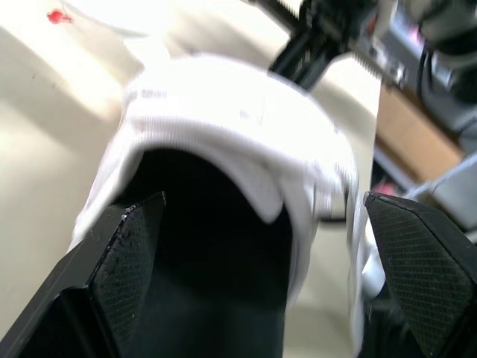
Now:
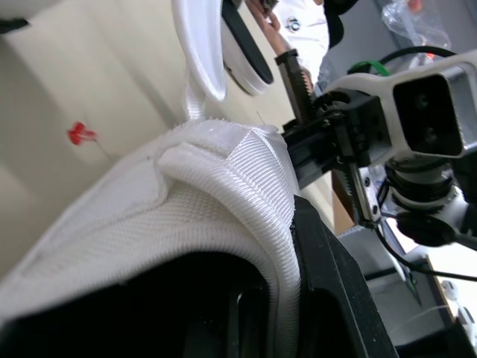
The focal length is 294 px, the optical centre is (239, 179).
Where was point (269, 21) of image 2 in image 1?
out of view
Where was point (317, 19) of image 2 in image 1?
out of view
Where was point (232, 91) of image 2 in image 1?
[230, 6]
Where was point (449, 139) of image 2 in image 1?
out of view
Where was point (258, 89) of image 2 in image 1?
out of view
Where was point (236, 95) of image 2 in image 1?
[236, 9]
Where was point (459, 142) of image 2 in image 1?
out of view
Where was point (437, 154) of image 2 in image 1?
out of view
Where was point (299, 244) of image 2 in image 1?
on the gripper
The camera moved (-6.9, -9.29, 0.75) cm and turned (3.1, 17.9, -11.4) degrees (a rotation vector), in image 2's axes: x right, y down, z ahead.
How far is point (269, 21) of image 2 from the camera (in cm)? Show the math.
Same point in image 1: out of view, so can't triangulate
Estimated depth ≈ 93.9 cm
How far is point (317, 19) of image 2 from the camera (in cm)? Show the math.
Same point in image 1: out of view, so can't triangulate
Estimated depth ≈ 108.5 cm
